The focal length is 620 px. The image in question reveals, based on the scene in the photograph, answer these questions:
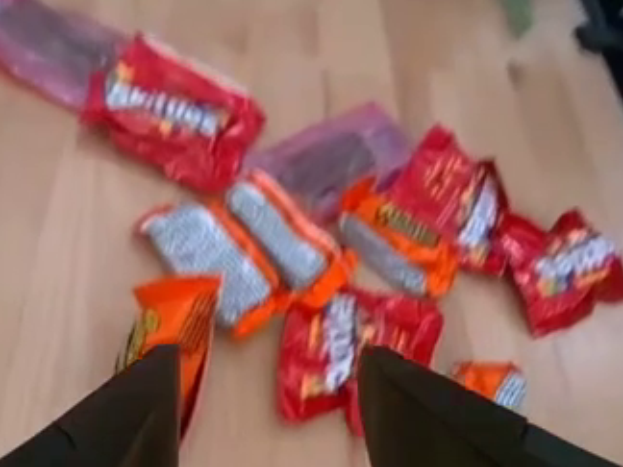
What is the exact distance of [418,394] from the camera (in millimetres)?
86

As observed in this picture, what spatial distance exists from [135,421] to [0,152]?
0.247 meters

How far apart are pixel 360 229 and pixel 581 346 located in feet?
0.431

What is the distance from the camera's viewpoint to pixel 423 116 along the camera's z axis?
39.9cm

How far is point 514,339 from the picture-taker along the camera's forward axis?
325 mm

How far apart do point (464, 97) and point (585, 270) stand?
0.141 metres

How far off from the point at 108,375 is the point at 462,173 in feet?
0.729

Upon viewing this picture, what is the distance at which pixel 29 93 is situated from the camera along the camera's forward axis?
0.302 m

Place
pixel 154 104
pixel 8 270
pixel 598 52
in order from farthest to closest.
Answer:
pixel 598 52, pixel 154 104, pixel 8 270

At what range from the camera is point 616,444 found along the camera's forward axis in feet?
1.018

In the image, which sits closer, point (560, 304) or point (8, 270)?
point (8, 270)

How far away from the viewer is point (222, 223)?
0.903ft

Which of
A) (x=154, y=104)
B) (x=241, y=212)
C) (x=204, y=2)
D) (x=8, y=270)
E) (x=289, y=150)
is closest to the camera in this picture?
(x=8, y=270)

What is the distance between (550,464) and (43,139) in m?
0.279

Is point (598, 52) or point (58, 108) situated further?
point (598, 52)

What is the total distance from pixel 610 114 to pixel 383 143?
0.654 feet

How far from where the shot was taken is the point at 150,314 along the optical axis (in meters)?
0.234

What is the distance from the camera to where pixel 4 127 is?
0.285 m

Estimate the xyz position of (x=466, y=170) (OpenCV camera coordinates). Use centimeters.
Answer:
(8.4, -3.5, 36.3)

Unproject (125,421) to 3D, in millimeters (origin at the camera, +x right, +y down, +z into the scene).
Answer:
(-22, 22, 71)

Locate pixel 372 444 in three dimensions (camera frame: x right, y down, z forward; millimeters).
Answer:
(9, 34, 99)

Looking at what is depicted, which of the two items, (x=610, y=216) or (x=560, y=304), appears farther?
(x=610, y=216)

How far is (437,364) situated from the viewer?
0.981 feet
